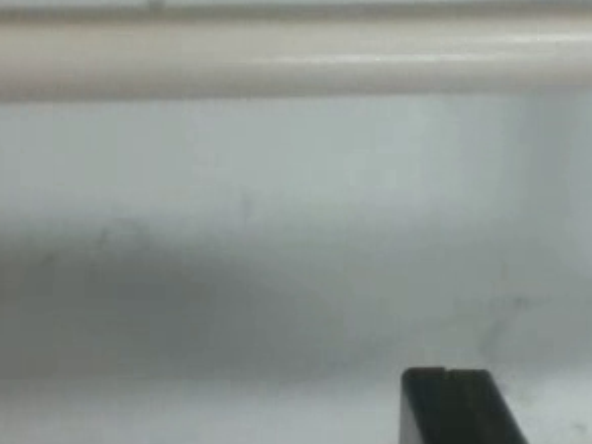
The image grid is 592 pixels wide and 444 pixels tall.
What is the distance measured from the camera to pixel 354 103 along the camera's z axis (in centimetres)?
38.3

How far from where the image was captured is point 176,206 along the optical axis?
36.0cm

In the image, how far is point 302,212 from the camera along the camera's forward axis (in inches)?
14.40

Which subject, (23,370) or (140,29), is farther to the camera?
(23,370)

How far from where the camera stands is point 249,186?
0.37 meters

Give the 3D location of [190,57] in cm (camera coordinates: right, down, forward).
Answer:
(-2.1, -3.2, 23.9)

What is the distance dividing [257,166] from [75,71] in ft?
0.45

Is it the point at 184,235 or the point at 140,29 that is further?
the point at 184,235

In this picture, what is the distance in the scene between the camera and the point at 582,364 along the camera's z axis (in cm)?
36.1

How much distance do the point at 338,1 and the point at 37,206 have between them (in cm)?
12.0

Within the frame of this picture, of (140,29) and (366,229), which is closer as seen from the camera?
(140,29)

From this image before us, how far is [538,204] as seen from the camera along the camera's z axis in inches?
14.92

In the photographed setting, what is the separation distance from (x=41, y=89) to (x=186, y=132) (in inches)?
5.33

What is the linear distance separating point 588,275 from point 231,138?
0.379 ft

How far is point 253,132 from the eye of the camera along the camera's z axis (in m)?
0.37

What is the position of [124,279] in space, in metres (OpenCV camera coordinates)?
(-0.049, 0.017, 0.349)

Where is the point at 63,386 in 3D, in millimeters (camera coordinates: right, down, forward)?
(-64, 45, 334)

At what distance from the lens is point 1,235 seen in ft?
1.14

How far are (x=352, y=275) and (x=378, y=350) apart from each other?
0.02 m

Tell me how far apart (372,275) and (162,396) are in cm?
7.2

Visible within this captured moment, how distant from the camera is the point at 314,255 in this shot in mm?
361
